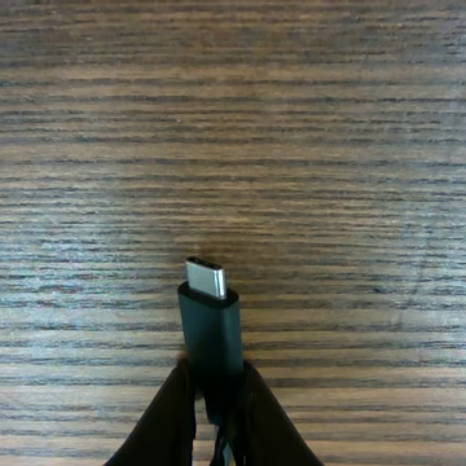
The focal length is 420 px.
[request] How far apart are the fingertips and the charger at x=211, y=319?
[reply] 0.022 m
